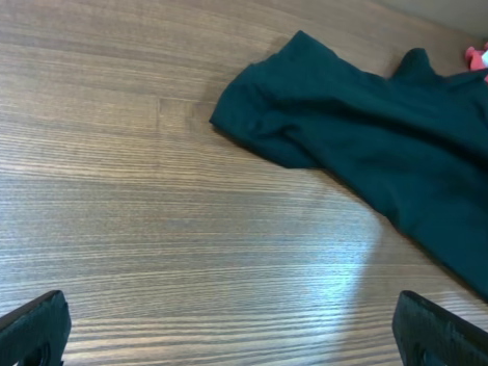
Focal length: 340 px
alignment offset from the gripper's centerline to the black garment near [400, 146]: 22.7 centimetres to the right, 7.9 centimetres down.
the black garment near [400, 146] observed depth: 46.1 centimetres.
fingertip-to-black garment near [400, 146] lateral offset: 22.7 centimetres to the right.
